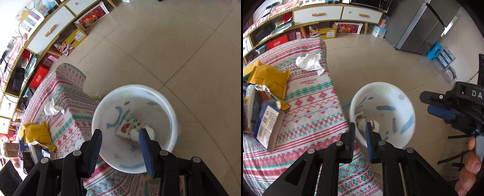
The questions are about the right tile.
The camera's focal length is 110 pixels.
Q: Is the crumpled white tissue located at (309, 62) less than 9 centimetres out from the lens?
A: No
